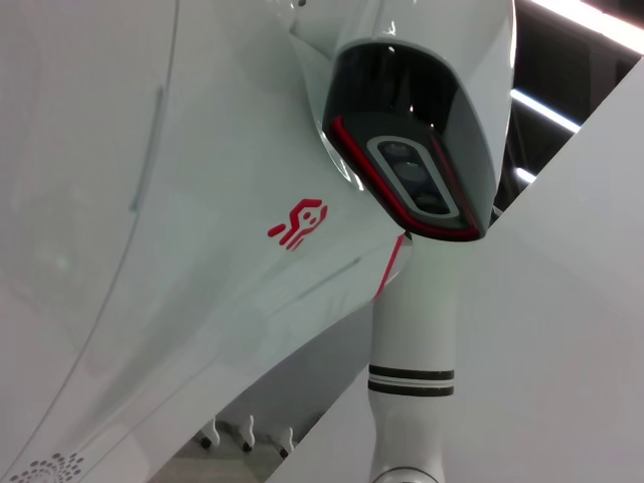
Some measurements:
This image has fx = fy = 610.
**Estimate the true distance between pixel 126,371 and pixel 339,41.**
They're about 176 mm apart.

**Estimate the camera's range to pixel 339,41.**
Estimated at 227 mm.

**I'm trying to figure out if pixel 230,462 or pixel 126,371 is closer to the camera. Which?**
Pixel 126,371 is closest.

